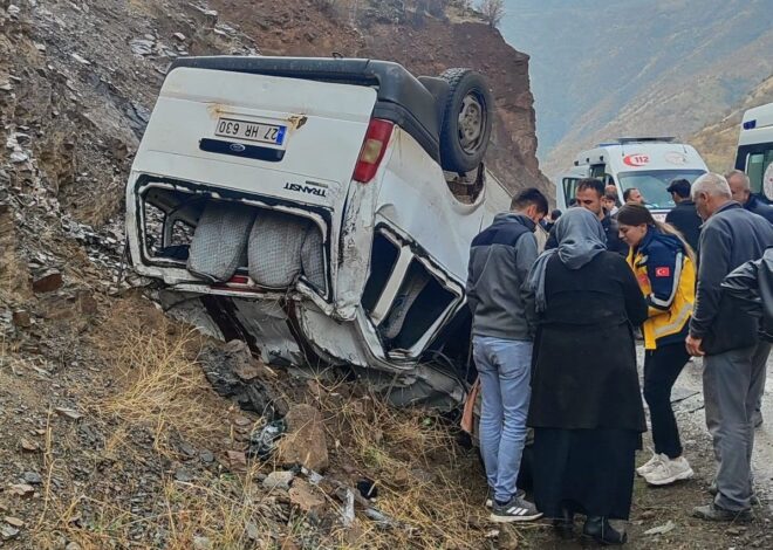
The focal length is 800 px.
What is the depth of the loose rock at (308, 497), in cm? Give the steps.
Endpoints: (290, 487), (323, 508)
Physical size ≈ 16.3 cm
Apparent size = √((323 − 290)² + (508 − 487)²) = 39 px
Distance = focal length × physical size / apparent size = 800 × 16.3 / 39 = 334.4 cm
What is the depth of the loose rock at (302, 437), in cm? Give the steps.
Endpoints: (306, 403), (307, 468)
Physical size ≈ 31.0 cm
Apparent size = √((307 − 306)² + (468 − 403)²) = 65 px
Distance = focal length × physical size / apparent size = 800 × 31.0 / 65 = 381.5 cm
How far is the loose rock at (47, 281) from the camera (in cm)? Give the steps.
Endpoints: (31, 282), (63, 282)
Physical size ≈ 16.9 cm
Apparent size = 63 − 31 = 32 px
Distance = focal length × physical size / apparent size = 800 × 16.9 / 32 = 422.5 cm
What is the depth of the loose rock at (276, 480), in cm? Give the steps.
Endpoints: (263, 480), (293, 479)
Physical size ≈ 12.7 cm
Apparent size = √((293 − 263)² + (480 − 479)²) = 30 px
Distance = focal length × physical size / apparent size = 800 × 12.7 / 30 = 338.7 cm
